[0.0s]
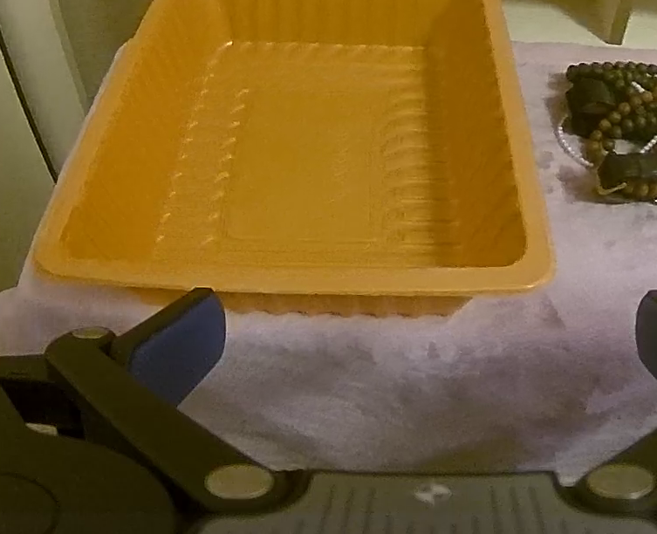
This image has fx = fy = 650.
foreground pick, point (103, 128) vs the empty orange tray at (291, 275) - the empty orange tray at (291, 275)
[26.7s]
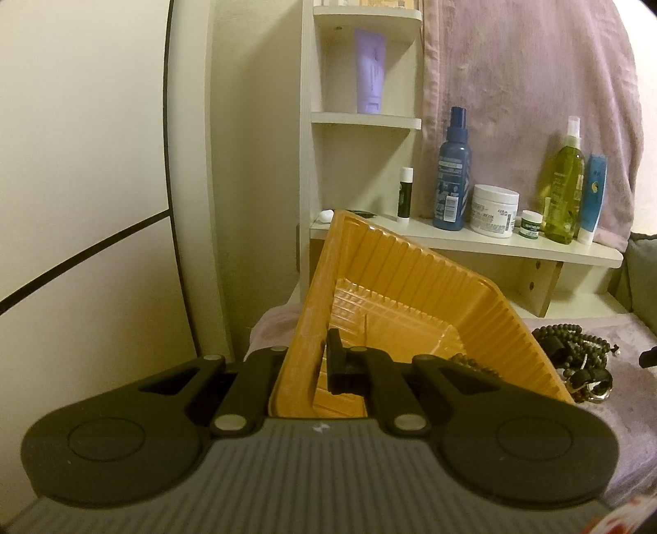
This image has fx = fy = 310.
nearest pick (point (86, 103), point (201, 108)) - point (86, 103)
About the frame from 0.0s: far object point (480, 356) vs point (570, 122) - point (570, 122)
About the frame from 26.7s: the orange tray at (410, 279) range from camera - 319 mm
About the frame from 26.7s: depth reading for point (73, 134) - 210 mm
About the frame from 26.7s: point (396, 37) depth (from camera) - 302 mm
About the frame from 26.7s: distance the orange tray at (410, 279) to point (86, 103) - 402 mm
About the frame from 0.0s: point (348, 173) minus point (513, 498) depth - 299 mm
